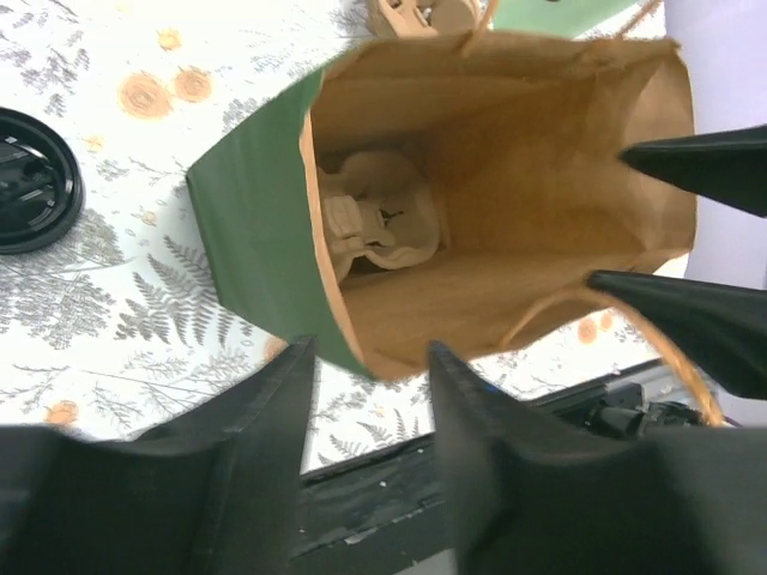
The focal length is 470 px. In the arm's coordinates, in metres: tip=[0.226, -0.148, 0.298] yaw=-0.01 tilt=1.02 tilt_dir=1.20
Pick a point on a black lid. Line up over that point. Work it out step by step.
Black lid: pixel (41, 182)
Spot straight below the gripper: (207, 327)
Error right in the image ≈ -0.115 m
Error up in the image ≈ 0.098 m
Image right, in the arm's axes = (cos(yaw), sin(yaw)) = (cos(-0.01), sin(-0.01)) = (1.000, -0.010)
Image up, in the arm's axes = (-sin(yaw), cos(yaw)) = (0.010, 1.000)
Move = error right × image right + error up × image up = -0.115 × (1.000, -0.010) + 0.098 × (0.010, 1.000) = (-0.114, 0.099) m
Goal = tip + move = (0.226, -0.148) + (-0.114, 0.099) = (0.112, -0.049) m
Distance to move = √((-0.114)² + 0.099²) = 0.151 m
Already lined up (within 0.02 m)? 0.151 ≥ 0.02, so no
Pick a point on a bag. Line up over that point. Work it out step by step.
Bag: pixel (515, 126)
Spot straight below the gripper: (207, 327)
Error right in the image ≈ 0.166 m
Error up in the image ≈ 0.139 m
Image right, in the arm's axes = (cos(yaw), sin(yaw)) = (cos(-0.01), sin(-0.01)) = (1.000, -0.010)
Image up, in the arm's axes = (-sin(yaw), cos(yaw)) = (0.010, 1.000)
Move = error right × image right + error up × image up = 0.166 × (1.000, -0.010) + 0.139 × (0.010, 1.000) = (0.167, 0.137) m
Goal = tip + move = (0.226, -0.148) + (0.167, 0.137) = (0.393, -0.011) m
Distance to move = √(0.167² + 0.137²) = 0.216 m
Already lined up (within 0.02 m)? 0.216 ≥ 0.02, so no
